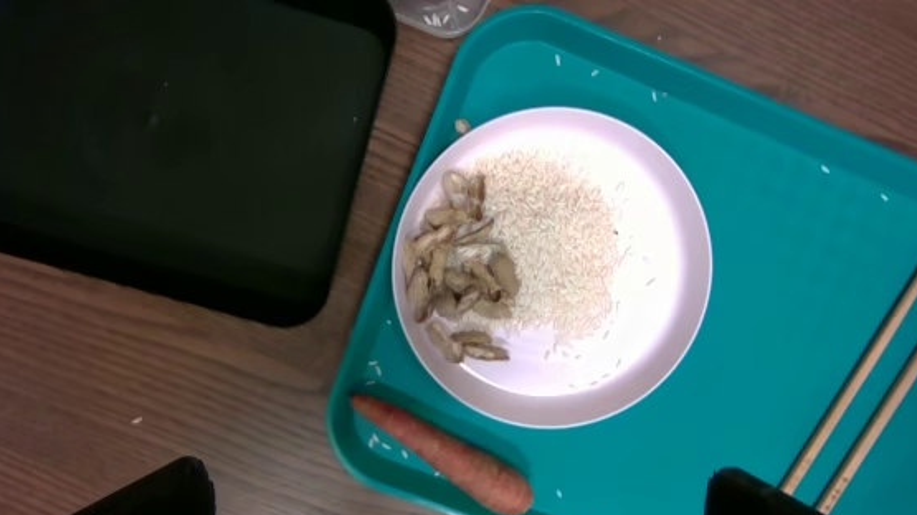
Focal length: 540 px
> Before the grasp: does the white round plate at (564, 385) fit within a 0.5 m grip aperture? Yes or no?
yes
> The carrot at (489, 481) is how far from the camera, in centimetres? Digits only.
32.0
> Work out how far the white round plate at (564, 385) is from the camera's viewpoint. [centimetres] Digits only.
33.7
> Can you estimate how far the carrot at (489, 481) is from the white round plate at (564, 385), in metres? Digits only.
0.074
